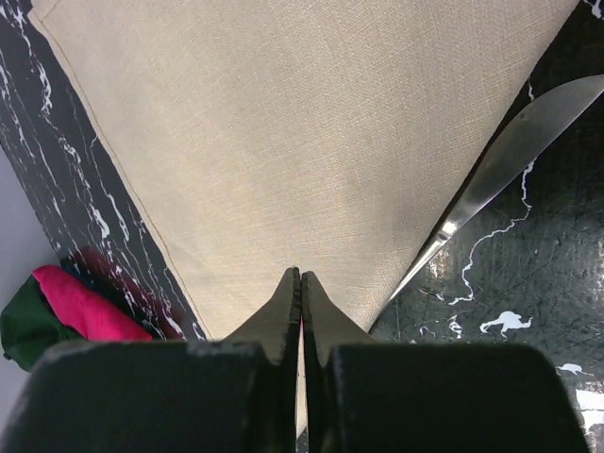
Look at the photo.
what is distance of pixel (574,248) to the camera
13.5 cm
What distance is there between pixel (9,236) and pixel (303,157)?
61.4 cm
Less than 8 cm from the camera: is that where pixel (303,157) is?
No
